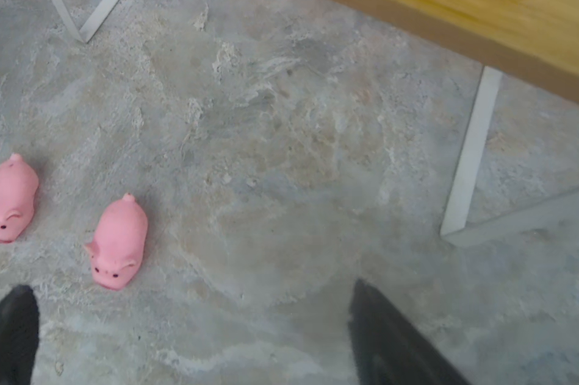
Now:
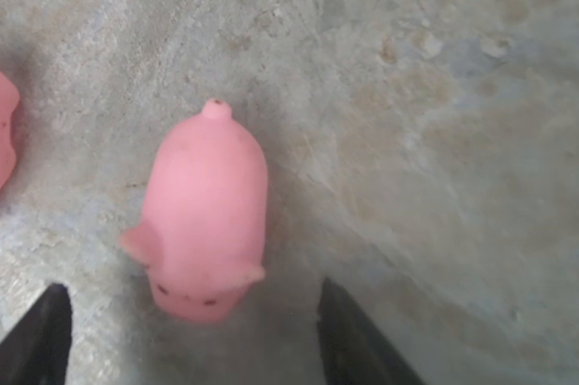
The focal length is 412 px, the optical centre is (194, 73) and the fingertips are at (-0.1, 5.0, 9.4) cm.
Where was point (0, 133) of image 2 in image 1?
[30, 200]
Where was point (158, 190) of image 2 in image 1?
[100, 229]
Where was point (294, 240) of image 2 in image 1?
[158, 260]
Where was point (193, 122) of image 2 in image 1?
[118, 201]
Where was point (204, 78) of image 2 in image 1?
[128, 183]
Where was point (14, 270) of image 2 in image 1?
[25, 268]
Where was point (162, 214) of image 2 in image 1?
[101, 238]
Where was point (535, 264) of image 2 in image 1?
[252, 275]
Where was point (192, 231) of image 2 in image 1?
[111, 246]
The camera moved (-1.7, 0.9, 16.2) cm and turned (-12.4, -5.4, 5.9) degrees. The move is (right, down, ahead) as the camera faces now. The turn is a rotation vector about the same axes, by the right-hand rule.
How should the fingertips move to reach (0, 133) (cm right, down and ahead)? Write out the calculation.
Same point in image 1: (30, 200)
Lens distortion: small
Corrected for the turn = (30, 200) rotated by (12.4, 5.4, -5.9) degrees = (88, 118)
Shift in x = 88 - 0 = 88 px
Pixels from centre = 88 - 194 = -106 px
Depth = (focal length * move right - pixels from centre * move ahead) / shift = (412 * (-1.7) - (-106) * 16.2) / 88 = (-700.4 - (-1717.2)) / 88 = 1016.8 / 88 = 11.6 cm
Right of the camera = (x - centre x) * depth / focal length = (0 - 194) * 11.6 / 412 = -5.5 cm
Down from the camera = (y - centre y) * depth / focal length = (133 - 73) * 11.6 / 412 = 1.7 cm
From the fingertips = (right, down, depth) - fingertips = (-5.5, 1.7, 11.6) - (-0.1, 5.0, 9.4) = (-5.4, -3.3, 2.2) cm
Would closing now pinch that exact spot? no
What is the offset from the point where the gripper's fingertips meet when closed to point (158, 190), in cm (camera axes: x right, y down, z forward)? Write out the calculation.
Same point in image 1: (100, 229)
Lens distortion: small, but non-square pixels can throw off triangulation
Depth: about 9.9 cm
Right of the camera: about -0.9 cm
Down from the camera: about 2.6 cm
From the fingertips = (right, down, depth) - fingertips = (-0.9, 2.6, 9.9) - (-0.1, 5.0, 9.4) = (-0.8, -2.4, 0.5) cm
Would closing now pinch that exact spot? no
